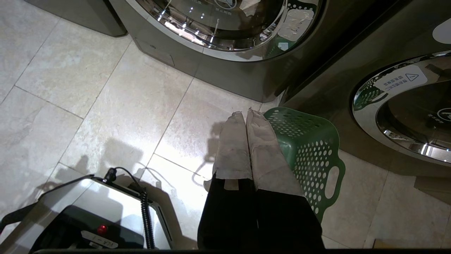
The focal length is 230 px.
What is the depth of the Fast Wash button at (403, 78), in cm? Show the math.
Real size ≈ 9.2 cm
Endpoints: (379, 88), (422, 71)
Size in the image = √((422 − 379)² + (88 − 71)²) = 46 px
Distance = focal length × real size ÷ size in the image = 230 × 9.2 ÷ 46 = 46.0 cm
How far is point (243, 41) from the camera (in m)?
0.644
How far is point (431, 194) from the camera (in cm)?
103.8
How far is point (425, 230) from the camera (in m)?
1.036
